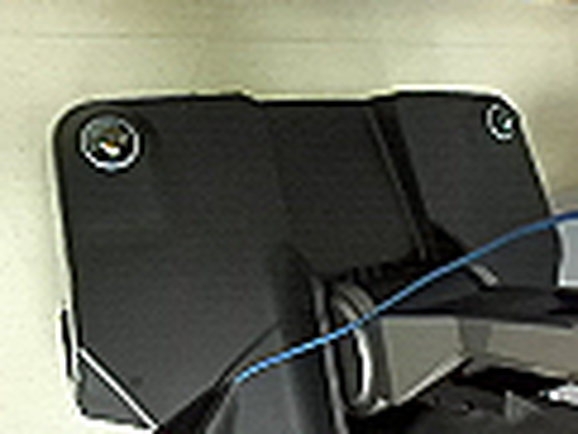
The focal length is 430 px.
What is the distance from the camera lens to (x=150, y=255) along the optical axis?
43.5 centimetres

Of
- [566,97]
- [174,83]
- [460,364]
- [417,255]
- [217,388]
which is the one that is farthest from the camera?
[566,97]

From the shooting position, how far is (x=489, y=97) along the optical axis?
0.636 m

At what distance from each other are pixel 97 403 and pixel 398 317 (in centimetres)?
28.4

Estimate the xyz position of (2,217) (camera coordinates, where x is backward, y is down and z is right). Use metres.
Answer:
(-0.647, 0.000, -0.420)

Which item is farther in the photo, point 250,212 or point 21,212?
point 21,212

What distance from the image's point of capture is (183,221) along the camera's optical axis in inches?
17.74

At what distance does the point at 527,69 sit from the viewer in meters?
1.104

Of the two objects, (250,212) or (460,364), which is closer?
(460,364)

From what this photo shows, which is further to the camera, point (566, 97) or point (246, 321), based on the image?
point (566, 97)

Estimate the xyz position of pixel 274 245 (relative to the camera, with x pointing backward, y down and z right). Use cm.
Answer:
(-46.3, 3.1, -1.5)

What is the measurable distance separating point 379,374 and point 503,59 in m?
0.998

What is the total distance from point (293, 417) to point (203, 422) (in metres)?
0.362

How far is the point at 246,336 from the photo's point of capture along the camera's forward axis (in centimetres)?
43.3

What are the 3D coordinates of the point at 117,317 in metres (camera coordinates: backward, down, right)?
(-0.416, 0.095, -0.163)

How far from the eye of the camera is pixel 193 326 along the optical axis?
0.427 meters

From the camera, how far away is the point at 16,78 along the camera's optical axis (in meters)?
0.679

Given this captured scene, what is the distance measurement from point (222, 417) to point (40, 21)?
80.0cm

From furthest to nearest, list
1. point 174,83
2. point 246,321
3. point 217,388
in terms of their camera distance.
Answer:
point 174,83 > point 246,321 > point 217,388

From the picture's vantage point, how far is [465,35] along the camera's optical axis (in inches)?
40.88

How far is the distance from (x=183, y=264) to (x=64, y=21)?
0.525 meters

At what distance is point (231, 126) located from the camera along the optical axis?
0.489 metres

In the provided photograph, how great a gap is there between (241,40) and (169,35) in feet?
0.430
